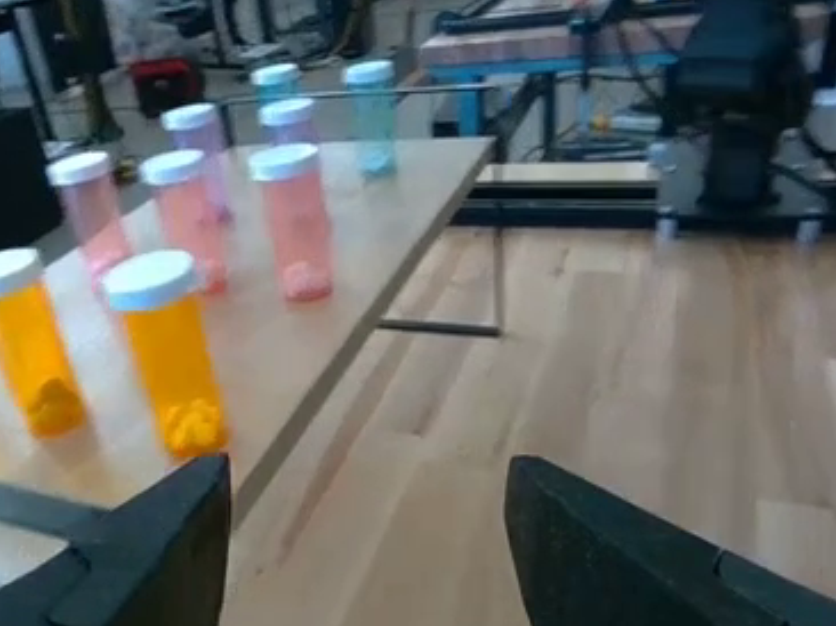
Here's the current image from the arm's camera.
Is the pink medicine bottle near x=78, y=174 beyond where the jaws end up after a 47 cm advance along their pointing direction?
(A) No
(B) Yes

A

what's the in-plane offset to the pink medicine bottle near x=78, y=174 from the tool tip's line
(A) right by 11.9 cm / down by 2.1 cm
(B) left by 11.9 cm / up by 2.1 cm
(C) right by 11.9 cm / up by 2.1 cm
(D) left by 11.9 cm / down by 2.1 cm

B

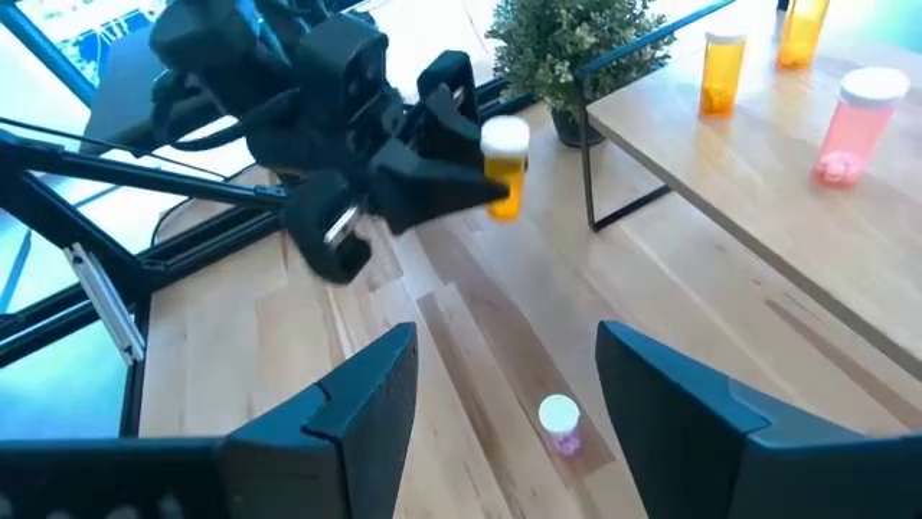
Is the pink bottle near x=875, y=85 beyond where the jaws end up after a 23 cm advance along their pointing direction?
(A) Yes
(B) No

B

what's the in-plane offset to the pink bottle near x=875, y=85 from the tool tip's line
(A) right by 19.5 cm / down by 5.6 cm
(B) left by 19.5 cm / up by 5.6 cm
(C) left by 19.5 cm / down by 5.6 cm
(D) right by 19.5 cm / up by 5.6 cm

D

